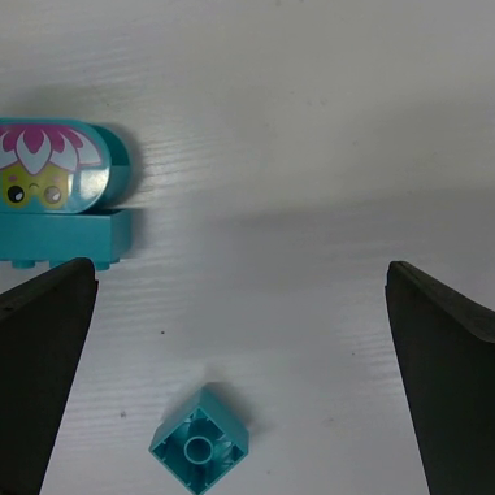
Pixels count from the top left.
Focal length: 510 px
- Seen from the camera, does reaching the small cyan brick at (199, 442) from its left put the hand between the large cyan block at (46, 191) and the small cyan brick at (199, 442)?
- yes
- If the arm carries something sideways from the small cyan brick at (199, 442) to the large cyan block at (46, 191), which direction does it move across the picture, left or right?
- left
